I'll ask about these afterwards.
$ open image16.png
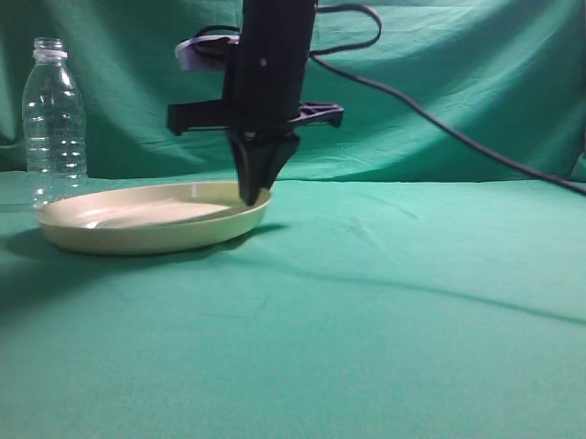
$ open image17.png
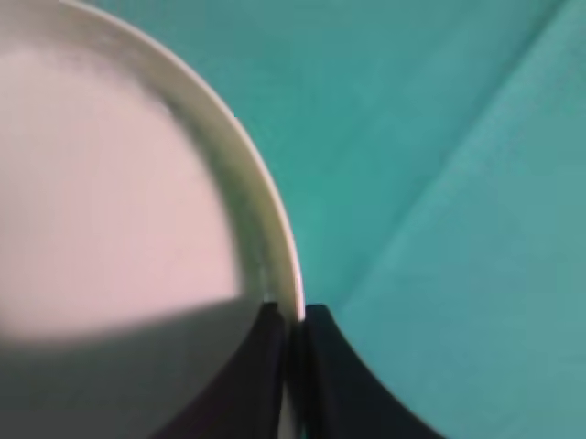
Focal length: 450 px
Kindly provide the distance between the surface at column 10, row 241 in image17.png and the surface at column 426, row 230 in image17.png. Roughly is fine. Around 0.13 metres.
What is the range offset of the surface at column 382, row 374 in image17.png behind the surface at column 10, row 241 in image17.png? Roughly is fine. Around 0.03 metres.
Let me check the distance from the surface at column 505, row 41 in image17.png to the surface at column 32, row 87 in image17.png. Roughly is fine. Around 0.15 metres.
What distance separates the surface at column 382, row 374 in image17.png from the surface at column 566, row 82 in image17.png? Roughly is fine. Around 0.12 metres.
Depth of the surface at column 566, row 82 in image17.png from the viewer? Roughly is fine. Around 0.16 metres.
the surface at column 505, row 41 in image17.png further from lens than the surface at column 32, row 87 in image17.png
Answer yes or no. Yes.
